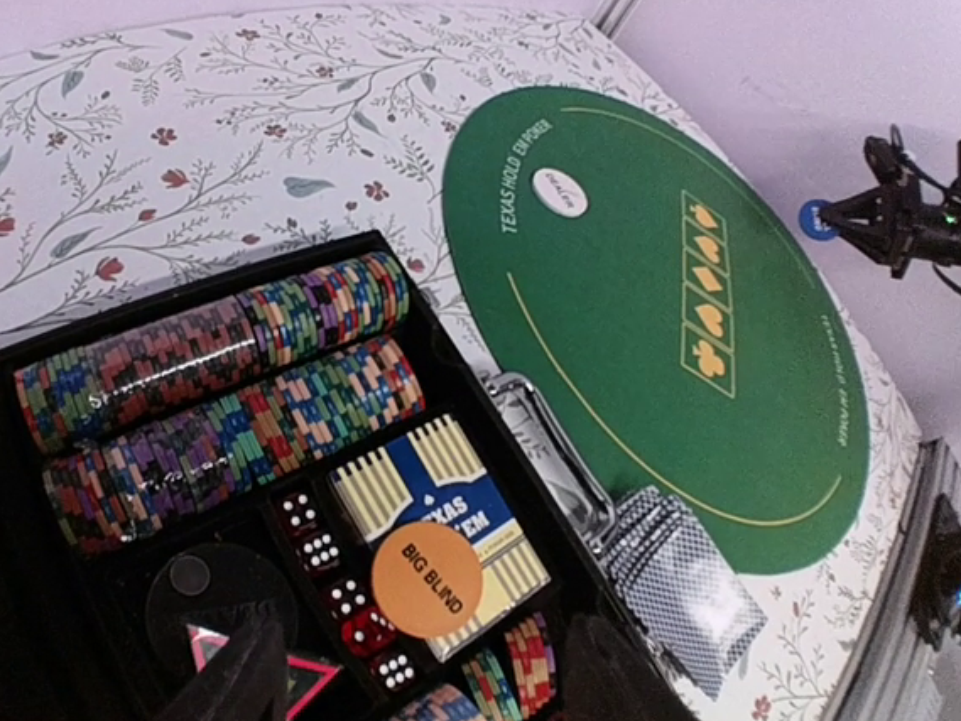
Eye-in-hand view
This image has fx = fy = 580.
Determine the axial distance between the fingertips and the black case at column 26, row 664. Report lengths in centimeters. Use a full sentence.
Depth-wise, along the approach, the black case at column 26, row 664 lies in front of the fingers by 1.9 centimeters.
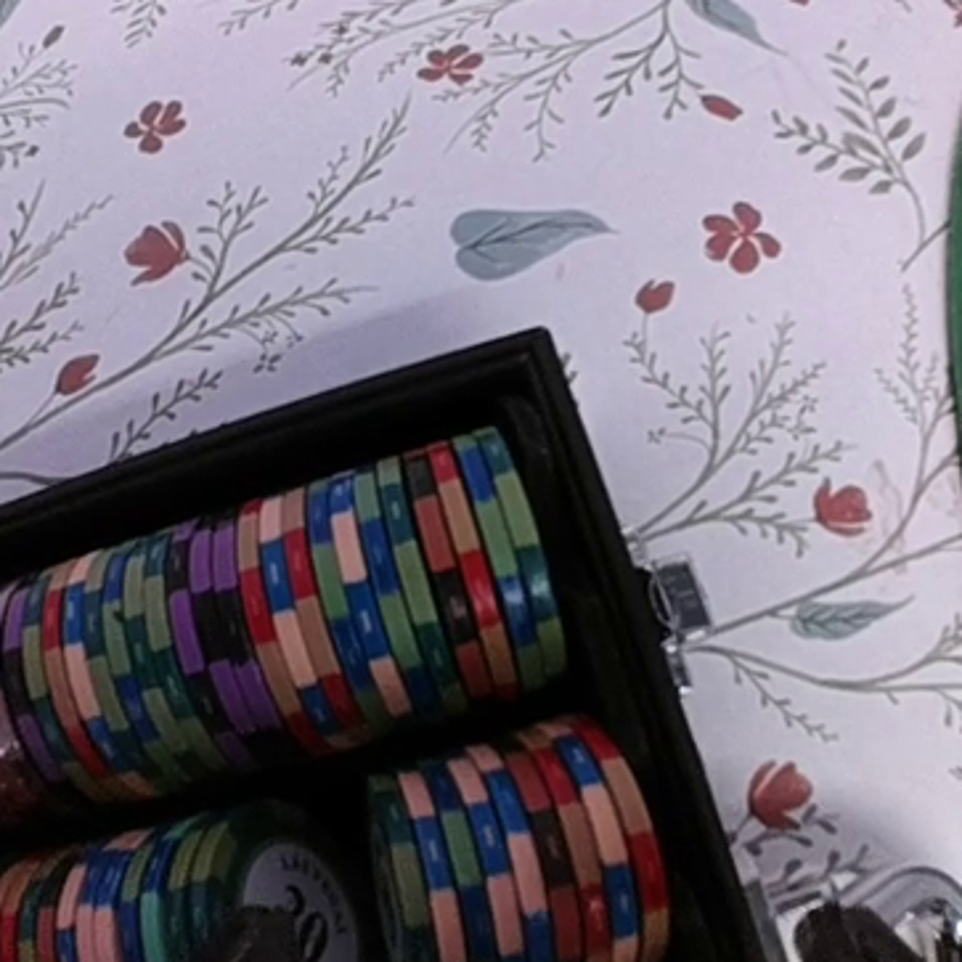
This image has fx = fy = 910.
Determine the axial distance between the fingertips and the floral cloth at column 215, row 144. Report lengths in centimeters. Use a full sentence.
Depth-wise, along the approach, the floral cloth at column 215, row 144 lies in front of the fingers by 14.6 centimeters.
